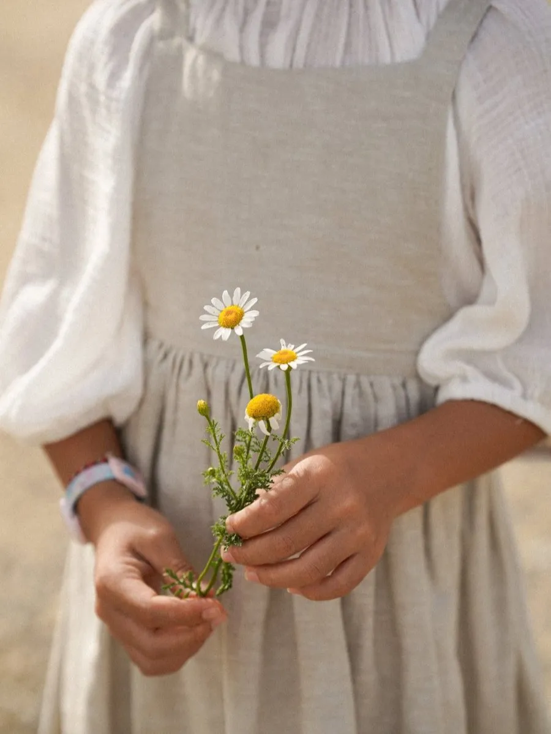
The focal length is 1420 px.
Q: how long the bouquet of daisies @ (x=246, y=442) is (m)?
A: 0.166
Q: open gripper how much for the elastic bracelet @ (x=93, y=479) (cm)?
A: 5.9
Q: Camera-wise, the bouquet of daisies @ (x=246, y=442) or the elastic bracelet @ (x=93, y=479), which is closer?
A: bouquet of daisies
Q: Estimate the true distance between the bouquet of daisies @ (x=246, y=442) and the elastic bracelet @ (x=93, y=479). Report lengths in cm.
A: 24.8
